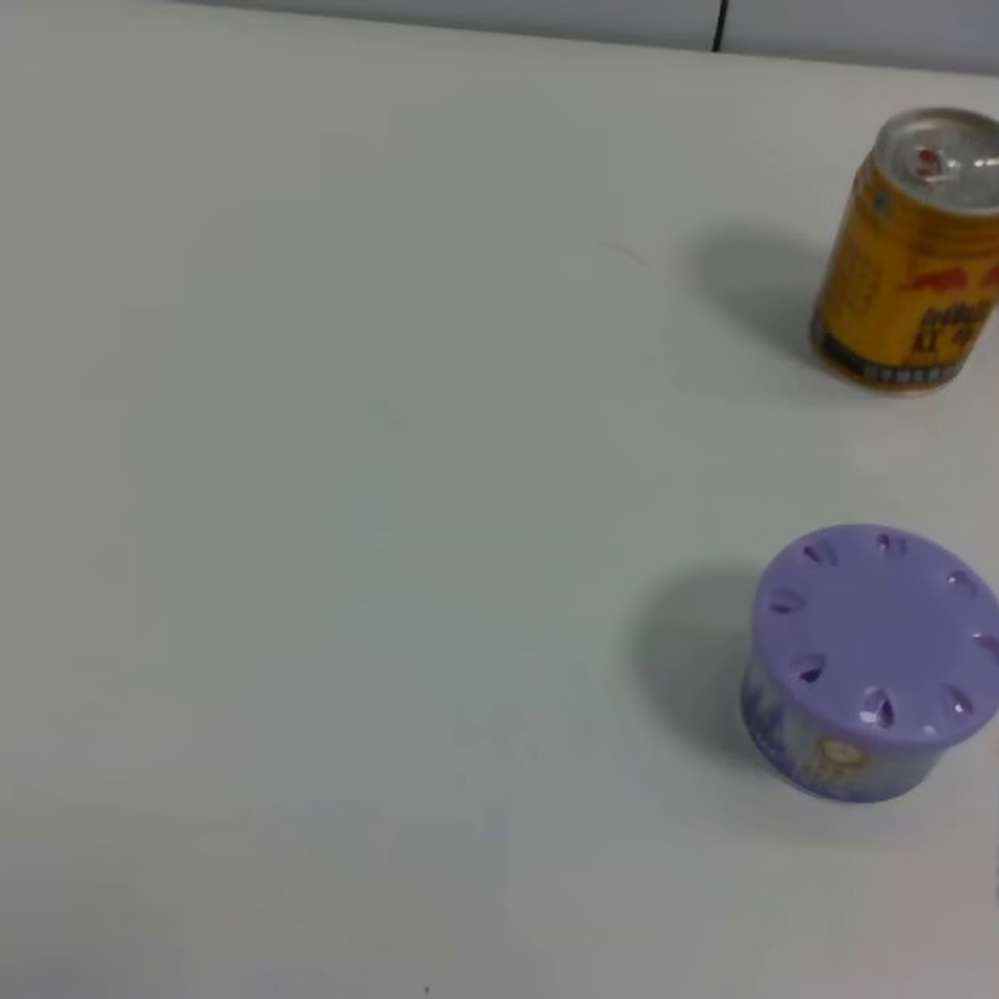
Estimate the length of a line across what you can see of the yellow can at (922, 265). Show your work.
Physical size ≈ 10.9 cm
Opposite edges: (882, 385), (973, 113)
Size in the image = √((973 - 882)² + (385 - 113)²) = 287 px
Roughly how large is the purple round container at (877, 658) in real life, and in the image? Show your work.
Physical size ≈ 8.7 cm
Opposite edges: (764, 756), (960, 560)
Size in the image = √((960 - 764)² + (756 - 560)²) = 277 px
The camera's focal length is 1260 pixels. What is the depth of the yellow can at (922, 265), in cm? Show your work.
Depth = focal length × physical size / size in the image = 1260 × 10.9 / 287 = 47.9 cm
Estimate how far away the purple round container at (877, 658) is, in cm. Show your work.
Depth = focal length × physical size / size in the image = 1260 × 8.7 / 277 = 39.6 cm
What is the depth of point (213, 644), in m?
0.418
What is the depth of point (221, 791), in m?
0.385
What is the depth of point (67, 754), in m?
0.389
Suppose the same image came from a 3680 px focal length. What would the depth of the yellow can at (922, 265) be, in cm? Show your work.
Depth = focal length × physical size / size in the image = 3680 × 10.9 / 287 = 139.8 cm
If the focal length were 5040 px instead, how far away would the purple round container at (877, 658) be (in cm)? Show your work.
Depth = focal length × physical size / size in the image = 5040 × 8.7 / 277 = 158.3 cm
